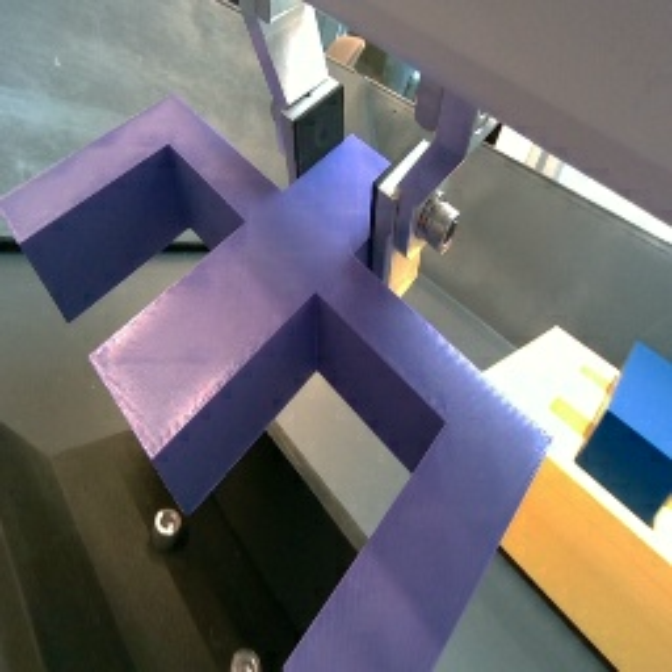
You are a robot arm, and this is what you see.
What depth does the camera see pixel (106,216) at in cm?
~13.8 cm

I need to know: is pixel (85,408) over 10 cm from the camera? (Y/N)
Y

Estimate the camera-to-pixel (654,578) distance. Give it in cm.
~18.3 cm

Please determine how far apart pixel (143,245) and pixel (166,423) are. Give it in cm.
~8.1 cm

